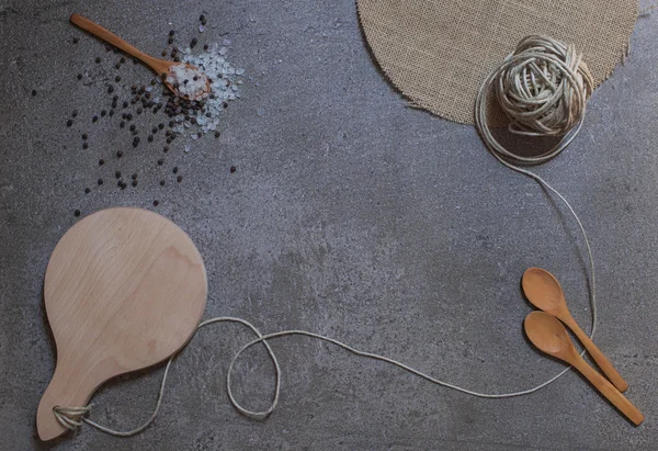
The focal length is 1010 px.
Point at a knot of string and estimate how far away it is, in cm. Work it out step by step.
Pixel: (537, 96)
Opposite edges: (496, 156), (573, 45)
Apparent size = √((573 − 496)² + (156 − 45)²) = 135 px
Real size ≈ 10.5 cm
Distance from the camera = focal length × real size ÷ apparent size = 1010 × 10.5 ÷ 135 = 78.6 cm
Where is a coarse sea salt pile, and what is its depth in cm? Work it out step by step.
Pixel: (195, 89)
Opposite edges: (191, 137), (217, 44)
Apparent size = √((217 − 191)² + (137 − 44)²) = 97 px
Real size ≈ 8.0 cm
Distance from the camera = focal length × real size ÷ apparent size = 1010 × 8.0 ÷ 97 = 83.3 cm
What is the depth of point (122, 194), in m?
0.832
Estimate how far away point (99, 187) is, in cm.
83.2
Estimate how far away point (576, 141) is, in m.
0.843
